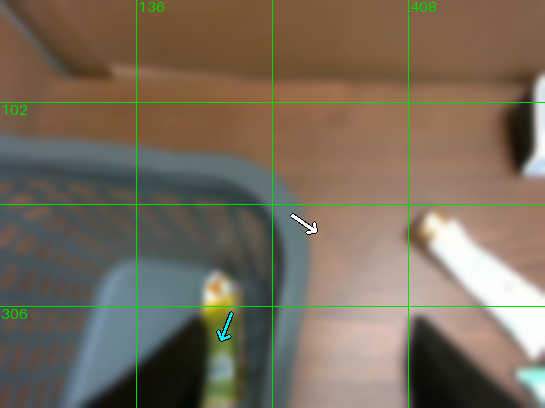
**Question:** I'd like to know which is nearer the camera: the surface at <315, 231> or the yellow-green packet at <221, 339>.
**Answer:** yellow-green packet at <221, 339>

